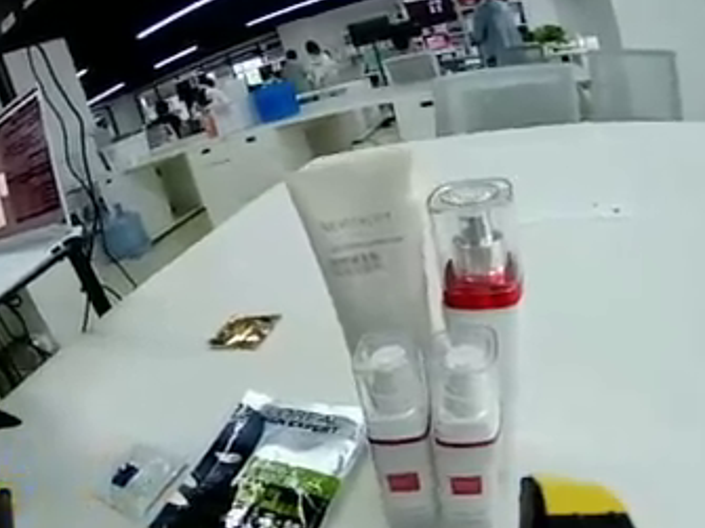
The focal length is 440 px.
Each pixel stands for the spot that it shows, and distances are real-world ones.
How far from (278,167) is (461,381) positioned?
2.64 metres

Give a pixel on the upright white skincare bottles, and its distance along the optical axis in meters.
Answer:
(466, 415), 0.166 meters

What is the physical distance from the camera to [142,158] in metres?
3.16

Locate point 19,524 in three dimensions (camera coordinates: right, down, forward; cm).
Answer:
(-26.0, 21.5, 23.7)

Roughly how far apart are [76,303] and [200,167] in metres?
1.38

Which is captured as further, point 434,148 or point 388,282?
point 434,148

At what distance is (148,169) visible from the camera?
3387mm

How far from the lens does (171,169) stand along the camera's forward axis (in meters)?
3.52

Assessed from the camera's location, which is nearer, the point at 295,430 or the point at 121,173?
the point at 295,430

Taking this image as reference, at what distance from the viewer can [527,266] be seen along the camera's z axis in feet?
1.45

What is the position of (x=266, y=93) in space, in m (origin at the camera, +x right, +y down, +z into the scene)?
(-0.541, -1.156, 2.792)

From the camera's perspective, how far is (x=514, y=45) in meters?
3.26

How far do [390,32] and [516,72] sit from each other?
3892 millimetres

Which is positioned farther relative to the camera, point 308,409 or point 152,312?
point 152,312

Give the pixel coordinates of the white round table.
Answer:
(691, 419)

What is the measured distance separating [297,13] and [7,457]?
5.73 m

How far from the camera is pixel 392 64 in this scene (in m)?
3.23

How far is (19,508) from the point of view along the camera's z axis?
254 millimetres

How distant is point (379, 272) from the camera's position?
0.681ft
